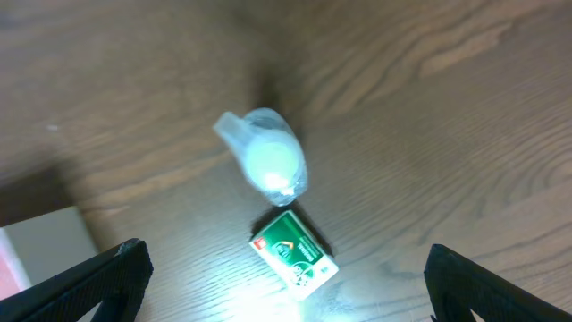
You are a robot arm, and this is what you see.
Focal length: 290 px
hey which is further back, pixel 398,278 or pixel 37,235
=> Pixel 398,278 is further away.
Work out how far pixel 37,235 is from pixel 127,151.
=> About 11 cm apart.
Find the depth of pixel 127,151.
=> Pixel 127,151 sits about 33 cm away.
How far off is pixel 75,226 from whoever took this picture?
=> Approximately 31 cm.
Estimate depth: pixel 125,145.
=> Roughly 33 cm.
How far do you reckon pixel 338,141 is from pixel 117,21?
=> I get 28 cm.
